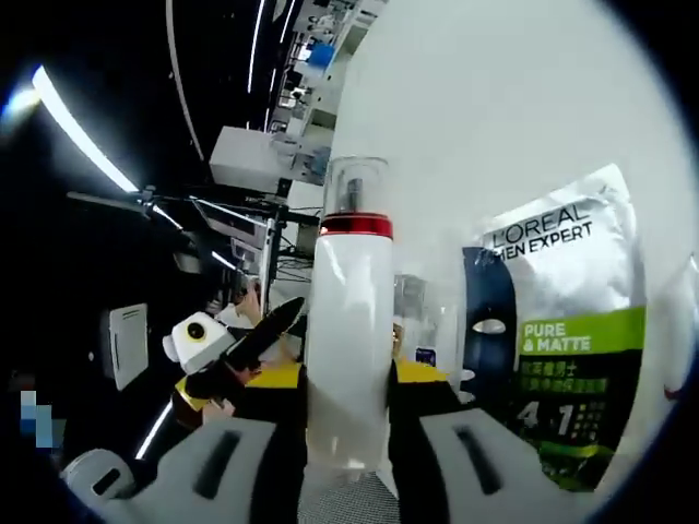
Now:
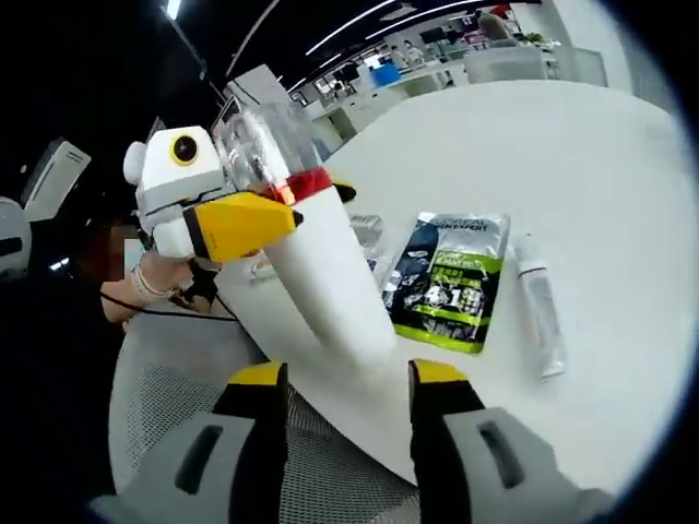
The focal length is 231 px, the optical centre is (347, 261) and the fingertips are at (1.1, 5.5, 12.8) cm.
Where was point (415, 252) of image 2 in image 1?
[484, 323]
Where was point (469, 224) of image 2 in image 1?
[556, 230]
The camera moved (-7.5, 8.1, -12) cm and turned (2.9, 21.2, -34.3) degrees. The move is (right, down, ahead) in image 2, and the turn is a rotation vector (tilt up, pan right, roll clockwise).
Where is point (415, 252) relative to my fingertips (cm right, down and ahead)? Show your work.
Match in image 1: (484, 323)
Lens distortion: too large to triangulate
Depth by eye: about 24.9 cm
Right of the camera: about 7.6 cm
Down from the camera: about -1.0 cm
From the fingertips = (right, down, depth) - fingertips = (7.6, -1.0, 24.9) - (1.1, 5.5, 12.8) = (6.5, -6.5, 12.1) cm
Is that point where the fingertips would close? no
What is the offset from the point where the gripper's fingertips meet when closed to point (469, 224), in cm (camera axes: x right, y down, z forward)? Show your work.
Match in image 1: (556, 230)
Lens distortion: too large to triangulate
Depth by eye: about 22.9 cm
Right of the camera: about 13.6 cm
Down from the camera: about -4.2 cm
From the fingertips = (right, down, depth) - fingertips = (13.6, -4.2, 22.9) - (1.1, 5.5, 12.8) = (12.5, -9.7, 10.1) cm
Is that point where the fingertips would close? no
